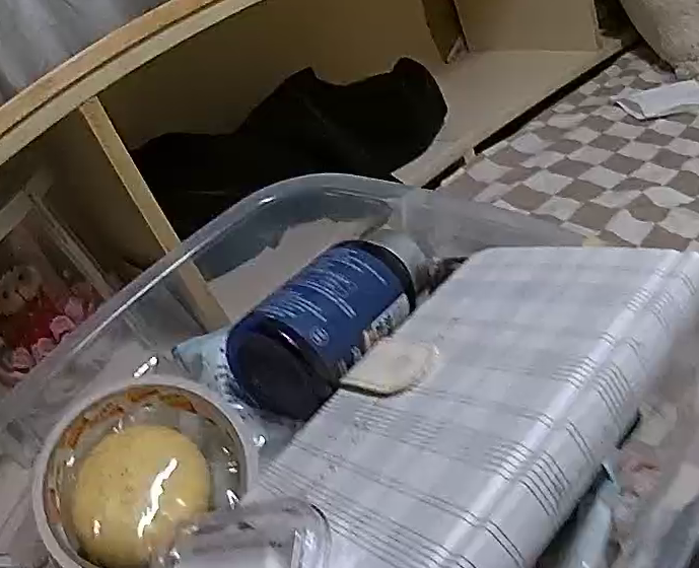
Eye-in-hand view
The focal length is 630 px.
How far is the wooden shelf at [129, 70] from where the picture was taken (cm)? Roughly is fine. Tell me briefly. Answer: About 44 centimeters.
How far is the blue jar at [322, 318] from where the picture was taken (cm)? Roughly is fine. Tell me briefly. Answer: About 23 centimeters.
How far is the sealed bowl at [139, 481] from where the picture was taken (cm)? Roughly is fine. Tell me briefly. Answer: About 22 centimeters.
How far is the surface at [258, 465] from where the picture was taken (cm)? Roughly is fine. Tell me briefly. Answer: About 22 centimeters.
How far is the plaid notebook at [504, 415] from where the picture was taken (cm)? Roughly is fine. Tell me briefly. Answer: About 16 centimeters.
